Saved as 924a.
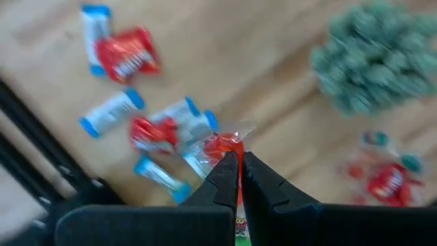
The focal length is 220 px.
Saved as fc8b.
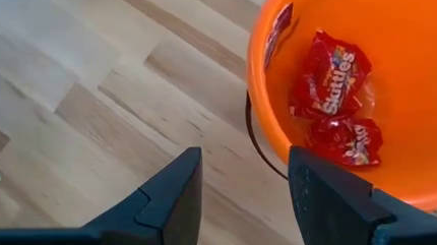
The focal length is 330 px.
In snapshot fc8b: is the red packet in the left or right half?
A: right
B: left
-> A
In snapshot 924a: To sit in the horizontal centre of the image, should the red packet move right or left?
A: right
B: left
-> A
